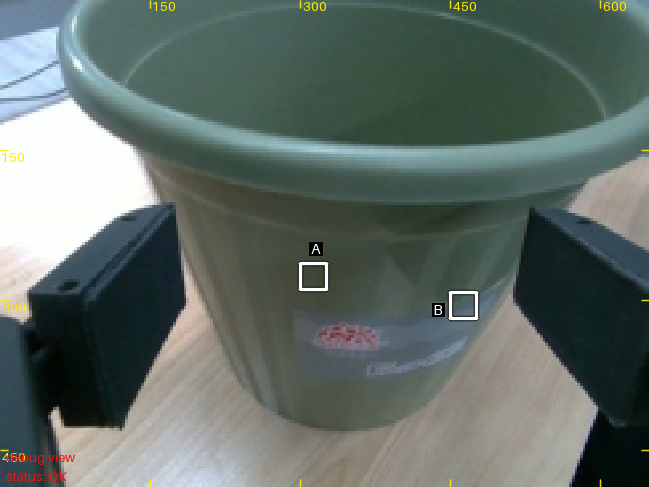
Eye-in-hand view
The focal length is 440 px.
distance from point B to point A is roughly 5.8 cm
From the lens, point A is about 13.8 cm away.
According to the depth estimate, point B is 15.8 cm from the camera.
